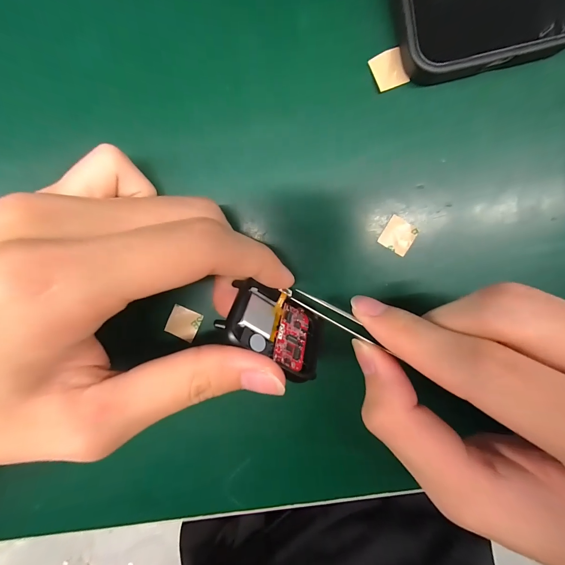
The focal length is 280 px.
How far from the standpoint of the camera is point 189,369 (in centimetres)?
9.5

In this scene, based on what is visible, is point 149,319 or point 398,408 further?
point 149,319

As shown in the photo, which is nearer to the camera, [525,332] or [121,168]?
[525,332]

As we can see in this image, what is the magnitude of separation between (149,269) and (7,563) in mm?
1664

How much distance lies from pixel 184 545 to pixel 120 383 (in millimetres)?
327

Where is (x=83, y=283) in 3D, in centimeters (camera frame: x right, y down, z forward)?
(-5.0, 0.0, 6.9)

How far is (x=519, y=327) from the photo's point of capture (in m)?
0.083

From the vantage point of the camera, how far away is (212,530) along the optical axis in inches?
11.95

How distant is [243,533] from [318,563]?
0.079 meters

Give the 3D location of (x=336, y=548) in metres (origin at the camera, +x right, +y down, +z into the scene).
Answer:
(0.053, 0.258, 0.270)

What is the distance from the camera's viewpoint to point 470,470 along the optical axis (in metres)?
0.093

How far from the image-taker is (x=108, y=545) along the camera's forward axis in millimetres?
1021

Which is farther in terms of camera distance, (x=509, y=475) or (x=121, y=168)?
(x=121, y=168)

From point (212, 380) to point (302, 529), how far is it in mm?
295

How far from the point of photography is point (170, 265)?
3.25 inches

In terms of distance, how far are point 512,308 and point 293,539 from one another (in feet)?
1.064

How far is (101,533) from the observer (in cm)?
101.6

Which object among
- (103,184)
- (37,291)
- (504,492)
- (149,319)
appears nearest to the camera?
(37,291)

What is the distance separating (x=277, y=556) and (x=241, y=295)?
301mm

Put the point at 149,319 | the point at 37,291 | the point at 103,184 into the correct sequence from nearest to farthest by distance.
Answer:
the point at 37,291 < the point at 103,184 < the point at 149,319

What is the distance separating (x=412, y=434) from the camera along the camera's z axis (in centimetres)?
9.8

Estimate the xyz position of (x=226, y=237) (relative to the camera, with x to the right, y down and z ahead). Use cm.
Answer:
(-1.8, -1.5, 9.2)

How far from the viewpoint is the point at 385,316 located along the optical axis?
0.360 feet
